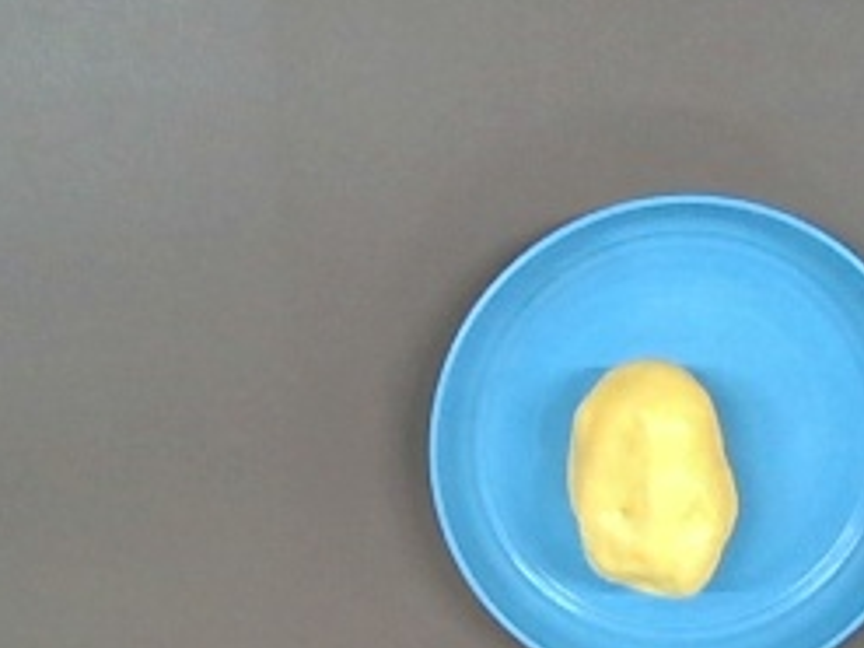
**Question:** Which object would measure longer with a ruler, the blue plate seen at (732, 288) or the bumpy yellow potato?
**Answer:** The blue plate

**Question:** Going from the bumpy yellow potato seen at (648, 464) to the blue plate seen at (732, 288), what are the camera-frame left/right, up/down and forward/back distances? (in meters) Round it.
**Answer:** 0.03 meters to the right, then 0.07 meters up, then 0.03 meters forward

